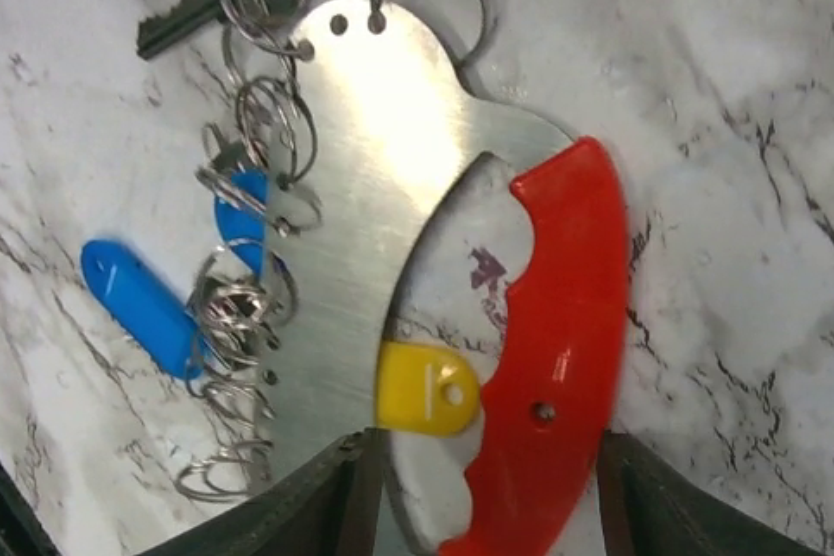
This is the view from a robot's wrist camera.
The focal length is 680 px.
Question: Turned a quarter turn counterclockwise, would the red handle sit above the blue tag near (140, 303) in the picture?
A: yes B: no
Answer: A

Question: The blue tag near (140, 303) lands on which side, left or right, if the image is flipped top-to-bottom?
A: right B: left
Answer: B

